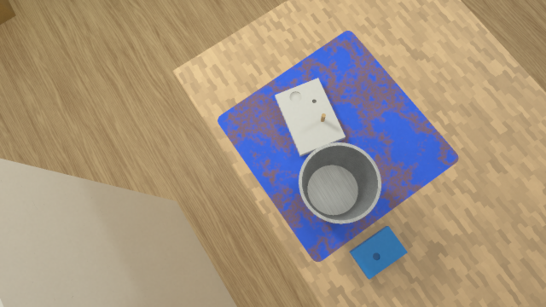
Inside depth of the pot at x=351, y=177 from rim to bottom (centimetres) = 9.8 cm
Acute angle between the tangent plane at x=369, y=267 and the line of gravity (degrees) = 90 deg
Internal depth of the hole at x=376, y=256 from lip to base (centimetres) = 0.7 cm
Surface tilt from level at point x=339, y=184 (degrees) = 0 deg
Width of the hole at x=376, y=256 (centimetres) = 1.2 cm
